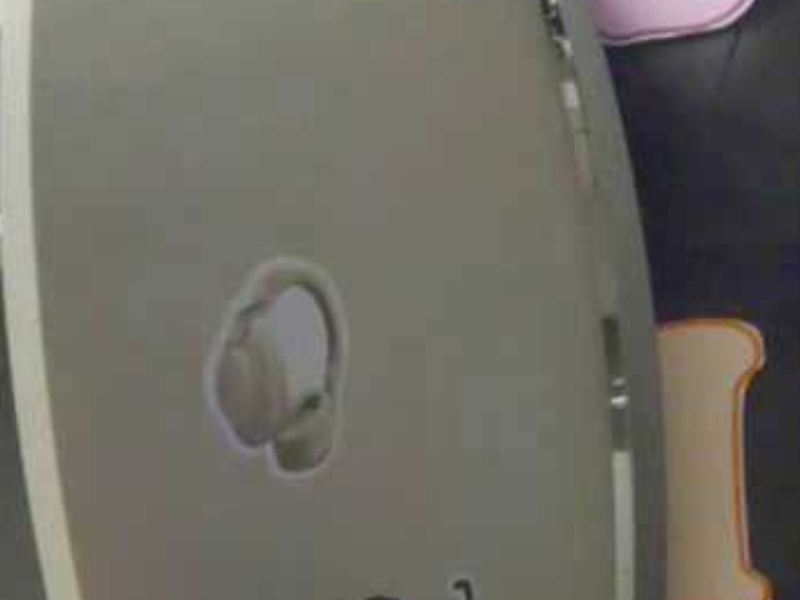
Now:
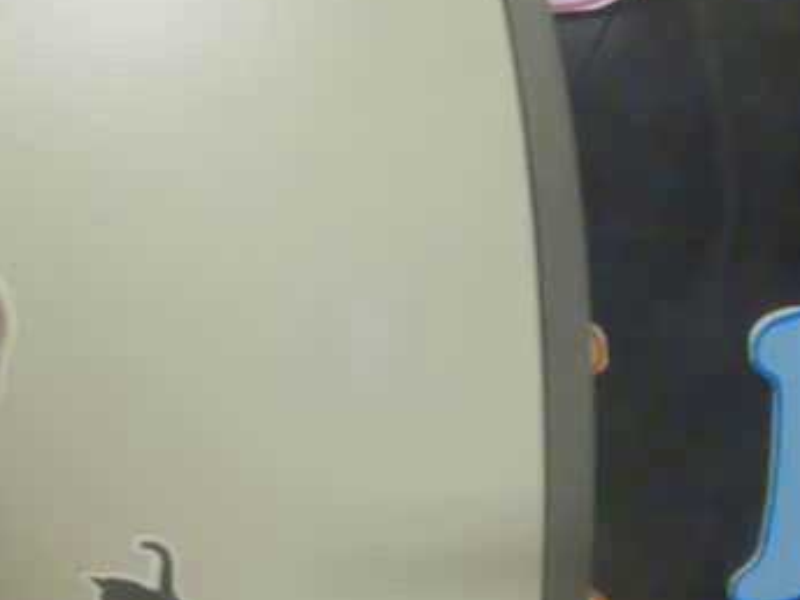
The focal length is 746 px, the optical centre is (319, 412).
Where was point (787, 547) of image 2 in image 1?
out of view
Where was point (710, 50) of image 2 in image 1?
out of view
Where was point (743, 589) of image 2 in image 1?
out of view
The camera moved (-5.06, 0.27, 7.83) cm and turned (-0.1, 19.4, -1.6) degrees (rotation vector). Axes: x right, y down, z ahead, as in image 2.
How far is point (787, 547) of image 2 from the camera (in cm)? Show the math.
Same point in image 1: out of view, so can't triangulate
Depth: about 54.9 cm
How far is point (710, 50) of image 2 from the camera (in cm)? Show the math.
Same point in image 1: out of view, so can't triangulate
Depth: about 48.4 cm
